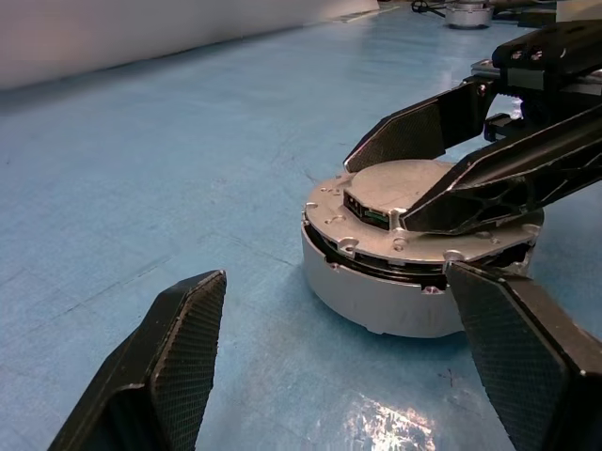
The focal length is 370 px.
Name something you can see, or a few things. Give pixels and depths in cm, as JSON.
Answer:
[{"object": "motor housing", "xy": [375, 296], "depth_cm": 13.4}]

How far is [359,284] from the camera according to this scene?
0.444ft

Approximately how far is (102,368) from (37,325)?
123 millimetres

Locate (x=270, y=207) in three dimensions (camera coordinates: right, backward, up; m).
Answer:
(-0.021, -0.234, 0.015)

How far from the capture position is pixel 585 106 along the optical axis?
0.136m

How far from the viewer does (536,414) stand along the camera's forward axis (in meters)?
0.067

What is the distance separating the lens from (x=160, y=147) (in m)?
0.311

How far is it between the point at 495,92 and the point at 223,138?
8.72 inches

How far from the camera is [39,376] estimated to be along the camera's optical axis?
0.139 metres

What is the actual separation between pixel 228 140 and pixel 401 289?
0.237m

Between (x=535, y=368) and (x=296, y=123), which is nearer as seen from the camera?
(x=535, y=368)

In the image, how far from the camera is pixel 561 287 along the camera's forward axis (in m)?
0.170

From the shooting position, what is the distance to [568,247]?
0.193 metres

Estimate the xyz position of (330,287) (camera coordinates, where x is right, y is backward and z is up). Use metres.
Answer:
(0.011, -0.148, -0.023)

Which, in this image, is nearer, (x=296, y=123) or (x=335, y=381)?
(x=335, y=381)

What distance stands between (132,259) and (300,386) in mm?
113

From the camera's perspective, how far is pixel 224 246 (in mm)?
203

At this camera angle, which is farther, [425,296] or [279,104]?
[279,104]
